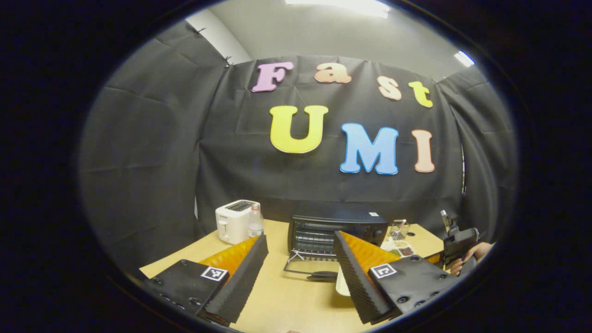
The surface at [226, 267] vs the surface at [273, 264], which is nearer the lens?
The surface at [226, 267].
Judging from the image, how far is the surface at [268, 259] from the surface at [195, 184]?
About 728 mm.
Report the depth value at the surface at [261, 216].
About 522 mm.
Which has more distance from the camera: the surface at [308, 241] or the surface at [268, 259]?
The surface at [308, 241].
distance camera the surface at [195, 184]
About 820 mm.
